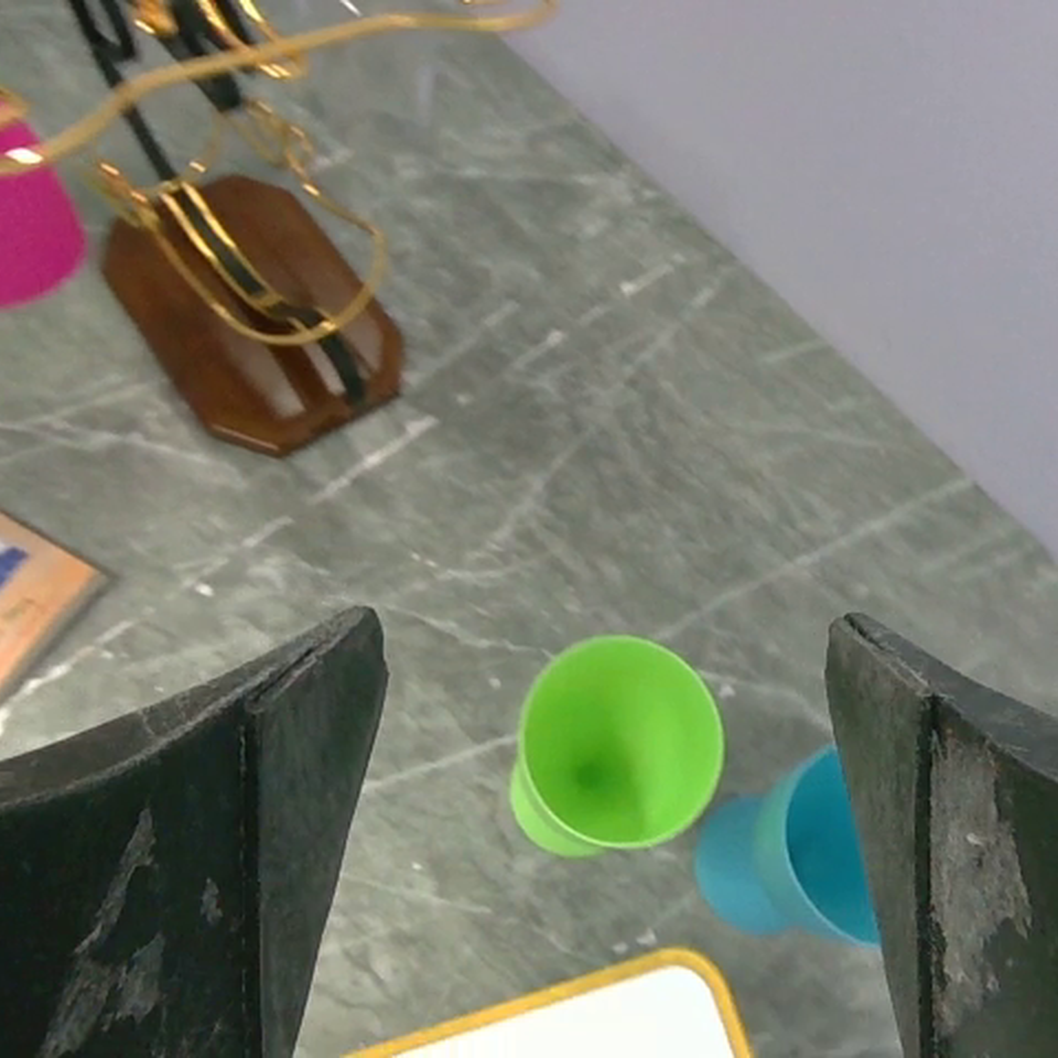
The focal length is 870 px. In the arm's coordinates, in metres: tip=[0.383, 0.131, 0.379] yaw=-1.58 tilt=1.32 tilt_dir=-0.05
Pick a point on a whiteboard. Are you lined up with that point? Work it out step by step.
Whiteboard: pixel (662, 1003)
Going straight down, the gripper lands at: (535, 787)
Error right in the picture ≈ 0.056 m
Error up in the picture ≈ -0.077 m
Picture right, in the arm's axes = (cos(yaw), sin(yaw)) = (cos(-1.58), sin(-1.58)) = (-0.009, -1.000)
Picture up, in the arm's axes = (-sin(yaw), cos(yaw)) = (1.000, -0.009)
Move = error right × picture right + error up × picture up = 0.056 × (-0.009, -1.000) + (-0.077) × (1.000, -0.009) = (-0.078, -0.055) m
Goal = tip + move = (0.383, 0.131) + (-0.078, -0.055) = (0.305, 0.076) m
Distance to move = √((-0.078)² + (-0.055)²) = 0.095 m
Lined up (within 0.02 m)? 0.095 ≥ 0.02, so no
